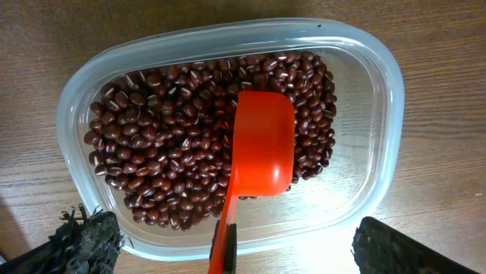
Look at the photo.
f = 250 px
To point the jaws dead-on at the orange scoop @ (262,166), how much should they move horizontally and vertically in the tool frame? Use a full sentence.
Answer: The alignment correction needed for the orange scoop @ (262,166) in the gripper's own frame is 1.0 centimetres to the right and 0.8 centimetres up.
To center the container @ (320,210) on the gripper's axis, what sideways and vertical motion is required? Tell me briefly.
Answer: Shift 7.4 centimetres to the right and 8.8 centimetres down.
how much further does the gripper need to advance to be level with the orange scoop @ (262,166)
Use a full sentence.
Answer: To be level with the orange scoop @ (262,166), the gripper must still advance 3.1 centimetres.
